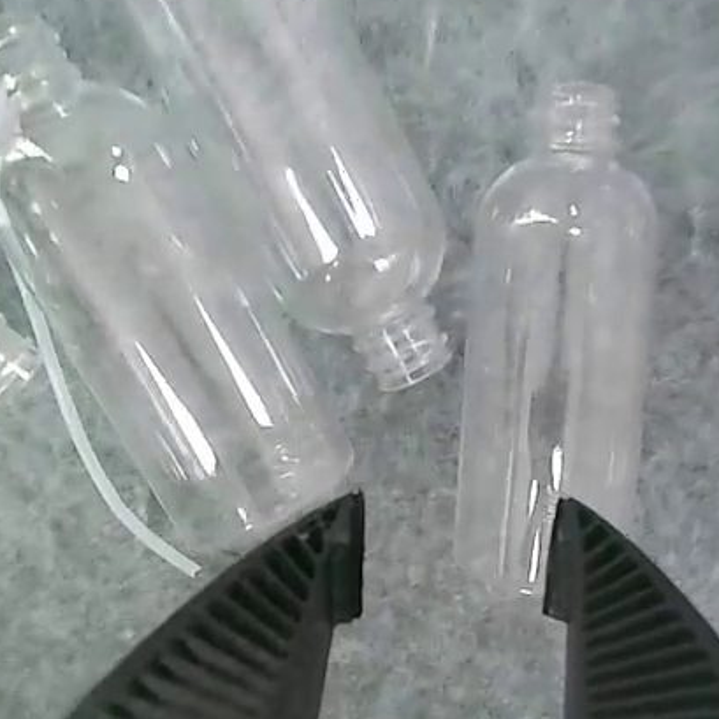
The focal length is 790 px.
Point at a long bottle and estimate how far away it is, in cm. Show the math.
Location: (250, 39)
Opposite edges: (258, 181), (390, 112)
Apparent size = √((390 − 258)² + (181 − 112)²) = 149 px
Actual size ≈ 3.8 cm
Distance = focal length × actual size ÷ apparent size = 790 × 3.8 ÷ 149 = 20.1 cm
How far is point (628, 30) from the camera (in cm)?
21.1
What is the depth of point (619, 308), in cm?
21.5
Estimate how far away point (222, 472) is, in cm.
20.3
